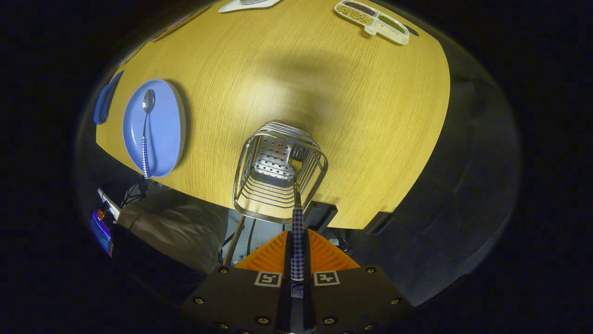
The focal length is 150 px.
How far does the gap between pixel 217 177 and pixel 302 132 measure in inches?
6.85

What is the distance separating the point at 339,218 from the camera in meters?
0.316

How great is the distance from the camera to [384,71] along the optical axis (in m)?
0.162

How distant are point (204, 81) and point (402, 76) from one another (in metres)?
0.329

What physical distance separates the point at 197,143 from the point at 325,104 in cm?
21.7

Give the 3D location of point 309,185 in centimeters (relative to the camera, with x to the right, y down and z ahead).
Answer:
(1.7, 2.5, 26.6)

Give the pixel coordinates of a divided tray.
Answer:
[372, 21]

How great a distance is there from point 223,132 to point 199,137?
46 mm

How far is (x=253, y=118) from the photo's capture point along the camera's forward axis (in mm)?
200

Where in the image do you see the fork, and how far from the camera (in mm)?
[297,222], 134 mm

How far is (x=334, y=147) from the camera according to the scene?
0.231 meters

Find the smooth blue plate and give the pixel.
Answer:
[164,121]

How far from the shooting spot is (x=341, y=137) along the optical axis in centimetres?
22.3

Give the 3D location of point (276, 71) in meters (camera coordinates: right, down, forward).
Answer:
(-0.033, -0.162, 0.164)

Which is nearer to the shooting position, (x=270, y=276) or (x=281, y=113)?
(x=270, y=276)

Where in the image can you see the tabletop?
(324, 93)

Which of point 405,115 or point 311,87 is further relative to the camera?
point 405,115

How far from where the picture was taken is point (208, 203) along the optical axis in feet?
1.345

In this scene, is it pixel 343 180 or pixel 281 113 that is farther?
pixel 343 180

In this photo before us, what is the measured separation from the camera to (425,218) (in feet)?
1.098

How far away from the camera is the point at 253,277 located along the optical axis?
0.197 ft

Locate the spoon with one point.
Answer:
(144, 145)

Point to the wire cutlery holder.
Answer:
[278,176]
